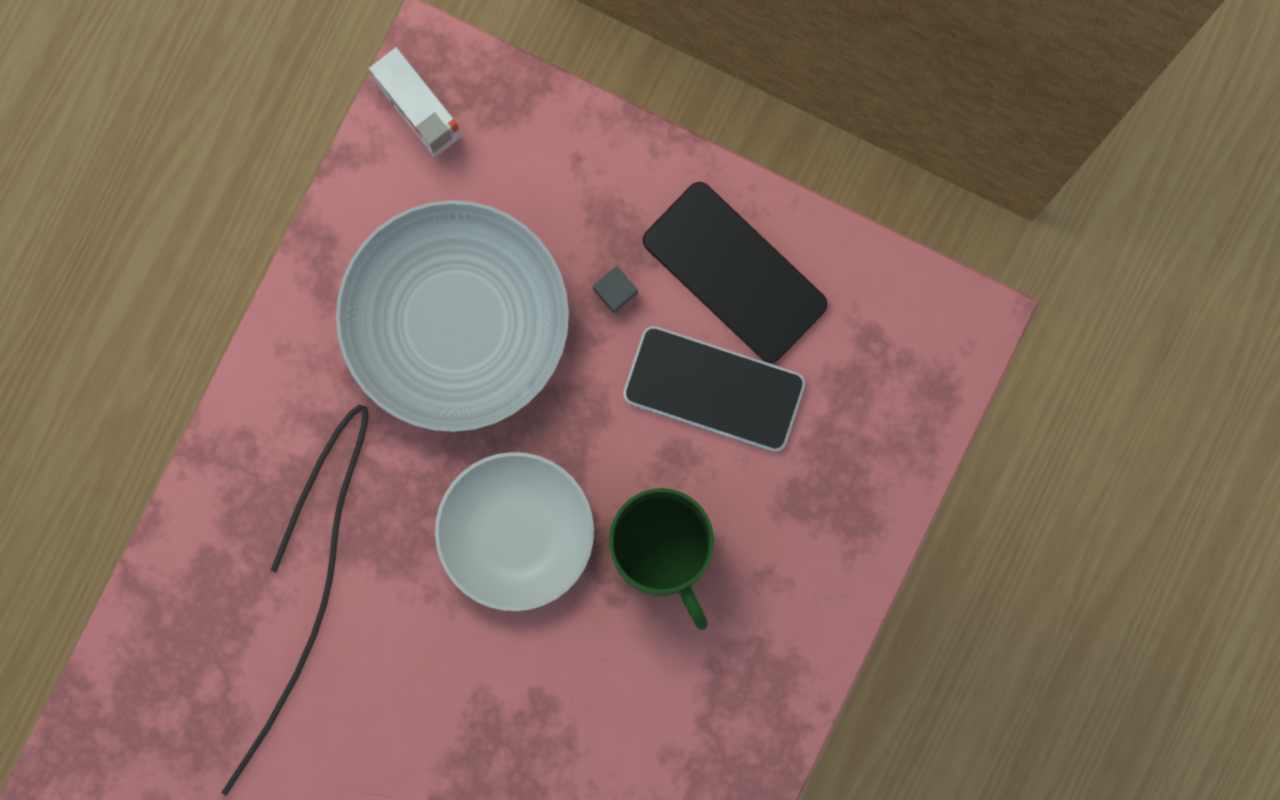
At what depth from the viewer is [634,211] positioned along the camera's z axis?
2.444 metres

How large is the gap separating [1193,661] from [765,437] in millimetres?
1023

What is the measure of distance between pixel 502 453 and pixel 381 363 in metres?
0.127

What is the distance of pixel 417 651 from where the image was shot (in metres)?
2.410

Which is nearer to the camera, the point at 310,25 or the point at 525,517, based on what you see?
the point at 525,517

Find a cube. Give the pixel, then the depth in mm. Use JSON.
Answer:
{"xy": [615, 289], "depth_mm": 2411}

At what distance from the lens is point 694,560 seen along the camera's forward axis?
94.99 inches

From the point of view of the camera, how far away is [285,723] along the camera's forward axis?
240.5 cm

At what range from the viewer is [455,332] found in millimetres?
2431

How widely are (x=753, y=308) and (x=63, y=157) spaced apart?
118.1 centimetres

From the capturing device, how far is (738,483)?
2.423 meters

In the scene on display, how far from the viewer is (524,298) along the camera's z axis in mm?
2427

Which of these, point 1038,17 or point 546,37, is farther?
point 546,37

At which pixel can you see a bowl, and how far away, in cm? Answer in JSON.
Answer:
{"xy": [514, 531], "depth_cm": 241.5}

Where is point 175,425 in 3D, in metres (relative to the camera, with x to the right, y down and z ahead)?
(-0.525, 0.029, 3.288)

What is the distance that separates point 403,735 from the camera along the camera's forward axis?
94.64 inches

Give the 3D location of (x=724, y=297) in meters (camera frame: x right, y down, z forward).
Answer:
(0.071, -0.086, 2.429)

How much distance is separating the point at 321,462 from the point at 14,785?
366 millimetres

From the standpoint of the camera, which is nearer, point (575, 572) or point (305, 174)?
point (575, 572)
